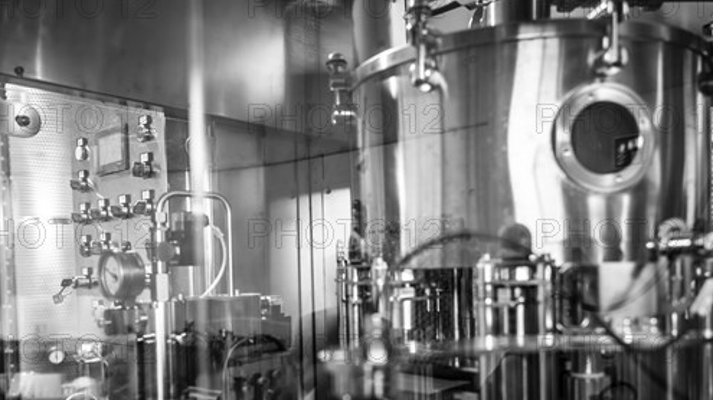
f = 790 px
how long the stainless steel tank in real life
(in centimeters)
49.8 centimetres

I want to know how far the stainless steel tank is from the camera. (in centimeters)
111.4 centimetres

